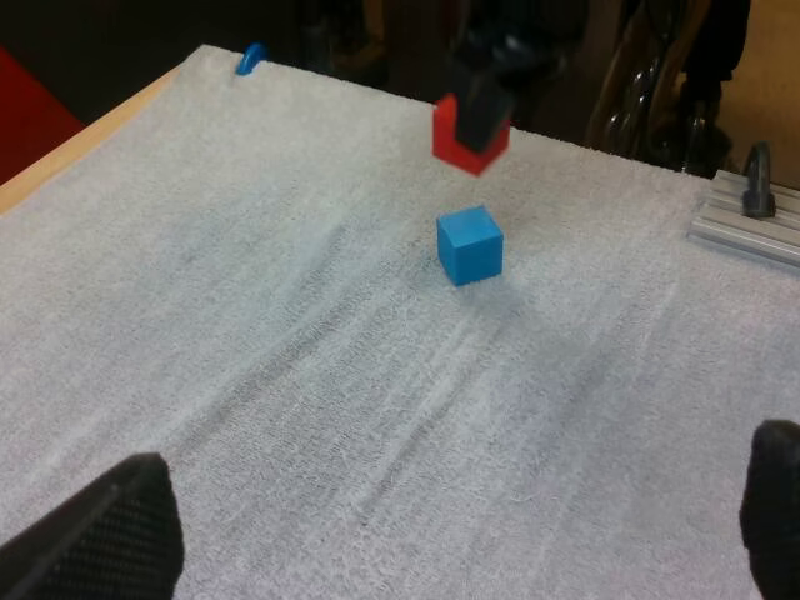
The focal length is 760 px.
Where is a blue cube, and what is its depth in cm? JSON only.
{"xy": [470, 236], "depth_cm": 57.0}
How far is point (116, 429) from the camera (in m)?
0.513
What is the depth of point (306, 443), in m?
0.498
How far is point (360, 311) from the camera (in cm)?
57.7
